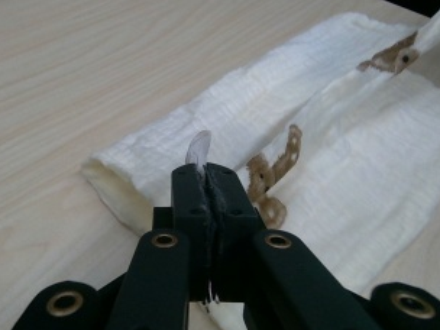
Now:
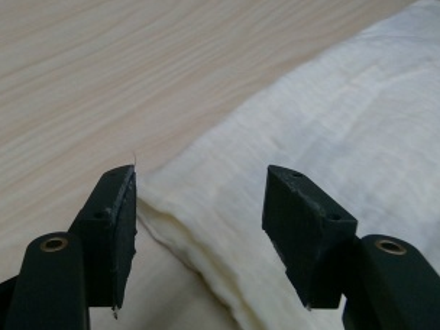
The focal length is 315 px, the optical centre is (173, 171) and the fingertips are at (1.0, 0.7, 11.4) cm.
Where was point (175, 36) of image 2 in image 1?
[146, 58]
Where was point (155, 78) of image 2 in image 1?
[127, 94]
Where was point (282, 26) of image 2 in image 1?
[237, 50]
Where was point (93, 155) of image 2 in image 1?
[73, 156]
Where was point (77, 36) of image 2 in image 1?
[60, 57]
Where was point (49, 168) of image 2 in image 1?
[36, 167]
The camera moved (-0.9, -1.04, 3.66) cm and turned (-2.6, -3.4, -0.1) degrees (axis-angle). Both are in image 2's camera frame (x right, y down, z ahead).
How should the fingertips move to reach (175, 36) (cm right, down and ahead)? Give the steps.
In image 1: (146, 58)
Lens distortion: small, but the parallax is too slight for a reliable depth
Depth ≈ 23.3 cm
Right of the camera = (x − centre x) × depth ÷ focal length = (175 − 173) × 23.3 ÷ 315 = 0.1 cm
Down from the camera = (y − centre y) × depth ÷ focal length = (36 − 171) × 23.3 ÷ 315 = -10.0 cm
From the fingertips = (right, down, depth) − fingertips = (0.1, -10.0, 23.3) − (1.0, 0.7, 11.4) = (-0.9, -10.7, 11.9) cm
Between the fingers? no
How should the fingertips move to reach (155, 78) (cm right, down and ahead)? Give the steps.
In image 1: (127, 94)
Lens distortion: small
Without the rotation = (127, 94) rotated by (2.6, 3.4, 0.1) degrees = (146, 79)
Disparity in x = 146 − 155 = -9 px, too small to triangulate
Depth ≈ 20.6 cm
Right of the camera = (x − centre x) × depth ÷ focal length = (155 − 173) × 20.6 ÷ 315 = -1.2 cm
Down from the camera = (y − centre y) × depth ÷ focal length = (78 − 171) × 20.6 ÷ 315 = -6.1 cm
From the fingertips = (right, down, depth) − fingertips = (-1.2, -6.1, 20.6) − (1.0, 0.7, 11.4) = (-2.2, -6.8, 9.2) cm
Between the fingers? no
